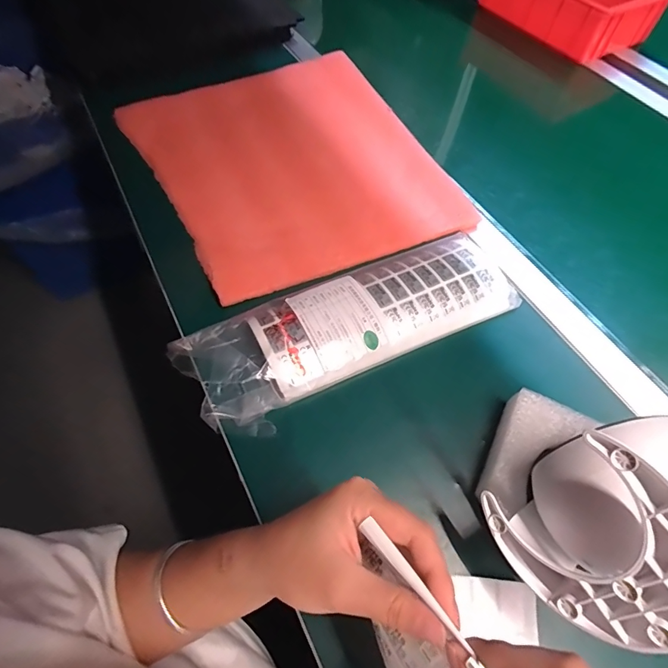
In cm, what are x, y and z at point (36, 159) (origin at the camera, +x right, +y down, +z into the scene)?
(-66.8, -39.2, 91.6)

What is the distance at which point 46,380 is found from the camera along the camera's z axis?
4.182 feet

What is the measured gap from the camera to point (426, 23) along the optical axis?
3.689 ft

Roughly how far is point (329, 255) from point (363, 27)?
3.375 feet

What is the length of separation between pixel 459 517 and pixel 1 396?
1.403 m

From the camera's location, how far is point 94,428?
4.729ft

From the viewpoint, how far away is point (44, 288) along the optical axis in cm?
110.8

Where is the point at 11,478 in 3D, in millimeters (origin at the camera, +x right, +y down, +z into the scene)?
(-1059, 475, 1340)

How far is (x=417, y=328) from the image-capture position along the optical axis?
0.407 metres

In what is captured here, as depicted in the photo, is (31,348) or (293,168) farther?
(31,348)

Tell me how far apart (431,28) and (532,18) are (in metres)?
0.484

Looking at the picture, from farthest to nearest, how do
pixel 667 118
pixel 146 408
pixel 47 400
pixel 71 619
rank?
1. pixel 146 408
2. pixel 47 400
3. pixel 667 118
4. pixel 71 619

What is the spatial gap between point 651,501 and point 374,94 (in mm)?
606

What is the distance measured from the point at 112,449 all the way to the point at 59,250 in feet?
2.581

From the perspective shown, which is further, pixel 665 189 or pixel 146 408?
pixel 146 408

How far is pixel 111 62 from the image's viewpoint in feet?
2.192

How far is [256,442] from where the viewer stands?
37.3 centimetres

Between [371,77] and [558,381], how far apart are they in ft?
3.909

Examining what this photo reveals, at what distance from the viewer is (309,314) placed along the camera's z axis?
398 mm

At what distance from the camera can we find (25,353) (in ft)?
3.890

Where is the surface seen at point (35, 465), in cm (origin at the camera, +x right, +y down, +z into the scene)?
(-100.2, 44.2, 137.2)

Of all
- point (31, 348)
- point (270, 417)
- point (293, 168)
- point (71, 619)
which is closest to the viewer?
point (71, 619)

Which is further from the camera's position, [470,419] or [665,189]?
[665,189]
